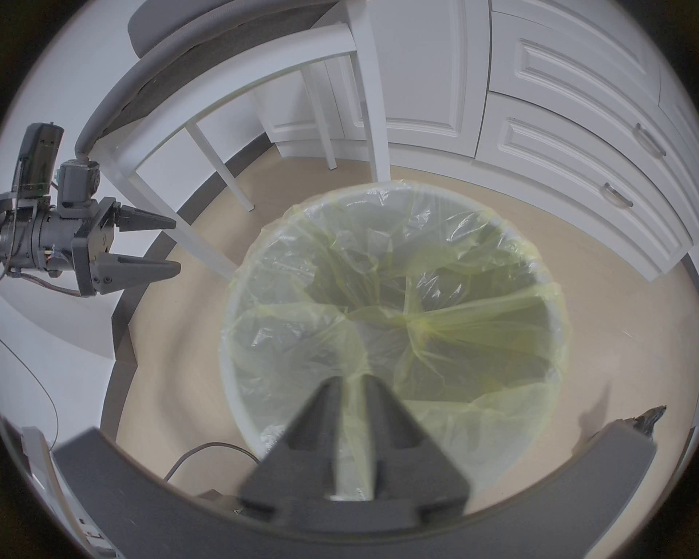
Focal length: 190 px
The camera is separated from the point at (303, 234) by 6.1 inches.
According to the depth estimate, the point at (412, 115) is 14.6 inches from the camera.
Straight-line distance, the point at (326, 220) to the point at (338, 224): 0.4 inches.
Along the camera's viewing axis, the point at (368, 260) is 6.9 inches out.
